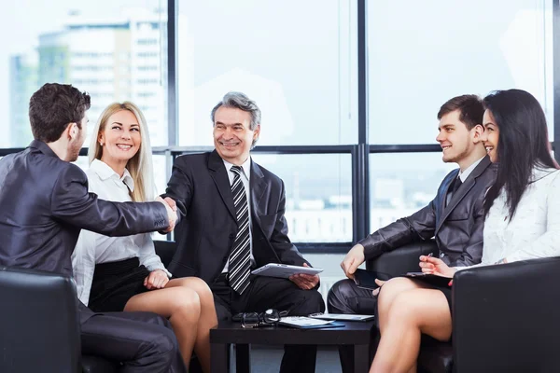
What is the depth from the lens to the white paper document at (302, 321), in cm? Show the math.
Edge pixels: (278, 322), (332, 322)
Physical span across the view: about 21.2 cm
Apparent span = 332 - 278 = 54 px
Focal length: about 750 px
Depth = focal length * physical span / apparent span = 750 * 21.2 / 54 = 294.4 cm
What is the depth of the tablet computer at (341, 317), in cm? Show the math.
Edge pixels: (309, 316), (373, 318)
Physical span across the view: about 26.9 cm
Apparent span = sqrt((373 - 309)^2 + (318 - 316)^2) = 64 px
Depth = focal length * physical span / apparent span = 750 * 26.9 / 64 = 315.2 cm
